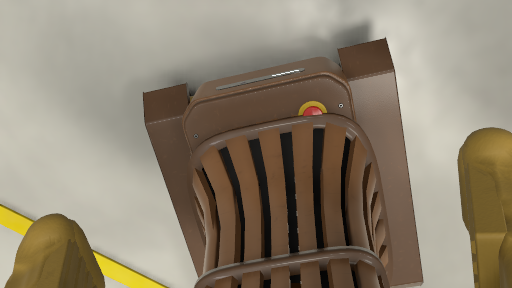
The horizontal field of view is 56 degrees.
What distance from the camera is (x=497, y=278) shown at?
0.303 ft

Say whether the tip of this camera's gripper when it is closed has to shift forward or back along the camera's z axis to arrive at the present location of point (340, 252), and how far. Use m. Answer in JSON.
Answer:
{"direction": "forward", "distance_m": 0.471}

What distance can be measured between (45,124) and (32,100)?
0.06m

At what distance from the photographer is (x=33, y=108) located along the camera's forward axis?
103.5 centimetres

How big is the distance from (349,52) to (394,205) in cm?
31.0

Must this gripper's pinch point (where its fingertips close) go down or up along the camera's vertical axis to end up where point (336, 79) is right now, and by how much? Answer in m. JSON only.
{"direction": "up", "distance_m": 0.125}

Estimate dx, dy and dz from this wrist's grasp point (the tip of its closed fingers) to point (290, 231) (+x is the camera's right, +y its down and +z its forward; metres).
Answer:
(0.047, 0.108, 0.575)

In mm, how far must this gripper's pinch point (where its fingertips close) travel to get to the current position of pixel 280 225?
567

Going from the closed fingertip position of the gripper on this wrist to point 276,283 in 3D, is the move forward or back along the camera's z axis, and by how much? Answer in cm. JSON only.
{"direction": "forward", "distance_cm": 45.3}

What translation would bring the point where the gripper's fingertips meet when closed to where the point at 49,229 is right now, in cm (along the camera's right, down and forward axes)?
(-5.7, 0.2, -0.8)

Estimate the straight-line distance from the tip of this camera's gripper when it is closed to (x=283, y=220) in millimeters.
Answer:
574

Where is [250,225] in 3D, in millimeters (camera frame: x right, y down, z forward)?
(-8, 119, 709)

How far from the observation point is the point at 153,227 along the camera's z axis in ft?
3.75

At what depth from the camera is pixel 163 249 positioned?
3.833 ft

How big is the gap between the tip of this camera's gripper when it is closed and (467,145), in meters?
0.05

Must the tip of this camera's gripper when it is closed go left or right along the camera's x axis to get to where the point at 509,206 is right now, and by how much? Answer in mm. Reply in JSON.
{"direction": "right", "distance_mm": 47}

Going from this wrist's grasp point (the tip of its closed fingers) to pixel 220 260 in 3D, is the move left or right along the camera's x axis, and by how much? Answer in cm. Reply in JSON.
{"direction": "left", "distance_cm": 5.2}

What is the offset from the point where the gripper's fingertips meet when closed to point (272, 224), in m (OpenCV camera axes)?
(0.021, 0.096, 0.564)

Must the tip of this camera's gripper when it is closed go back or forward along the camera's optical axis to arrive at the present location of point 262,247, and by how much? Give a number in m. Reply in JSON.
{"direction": "forward", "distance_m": 0.532}

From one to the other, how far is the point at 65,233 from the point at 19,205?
1.14m
